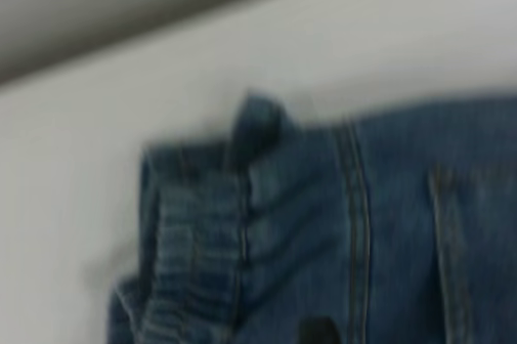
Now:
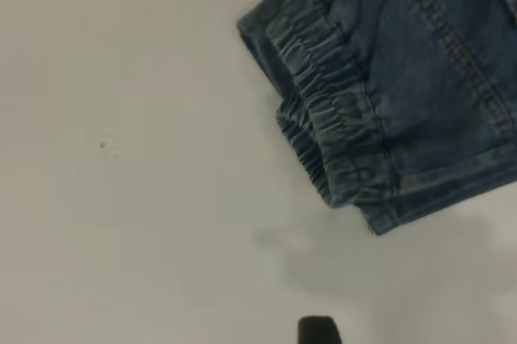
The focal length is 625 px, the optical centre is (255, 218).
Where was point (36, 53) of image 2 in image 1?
out of view
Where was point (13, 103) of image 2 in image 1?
out of view
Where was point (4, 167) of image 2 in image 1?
out of view
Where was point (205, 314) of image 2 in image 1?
out of view
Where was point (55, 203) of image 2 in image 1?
out of view
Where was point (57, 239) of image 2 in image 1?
out of view
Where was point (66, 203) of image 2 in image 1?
out of view
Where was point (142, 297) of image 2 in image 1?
out of view
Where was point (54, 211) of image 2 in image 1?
out of view
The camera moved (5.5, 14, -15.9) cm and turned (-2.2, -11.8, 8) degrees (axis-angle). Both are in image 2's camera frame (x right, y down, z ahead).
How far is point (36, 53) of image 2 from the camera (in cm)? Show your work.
In image 1: out of view, so can't triangulate
Depth: about 45.2 cm
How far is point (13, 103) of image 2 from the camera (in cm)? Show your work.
In image 1: out of view, so can't triangulate
Depth: about 45.6 cm
